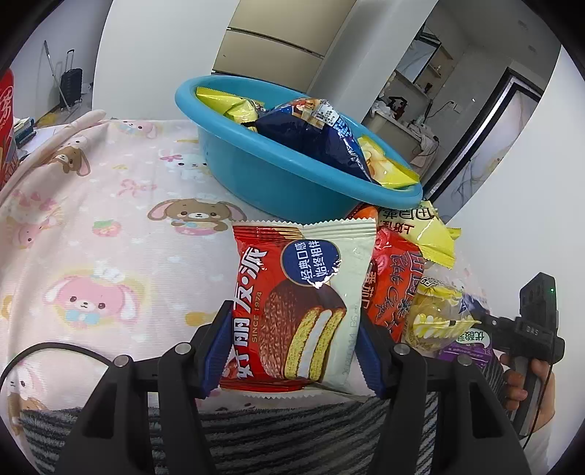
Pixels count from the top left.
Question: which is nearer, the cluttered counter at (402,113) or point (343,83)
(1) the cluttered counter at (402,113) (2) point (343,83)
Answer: 2

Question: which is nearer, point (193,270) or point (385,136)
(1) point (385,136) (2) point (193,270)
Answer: 2

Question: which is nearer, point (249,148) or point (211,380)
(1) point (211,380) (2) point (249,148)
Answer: 1

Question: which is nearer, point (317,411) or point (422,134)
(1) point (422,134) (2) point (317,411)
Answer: 2

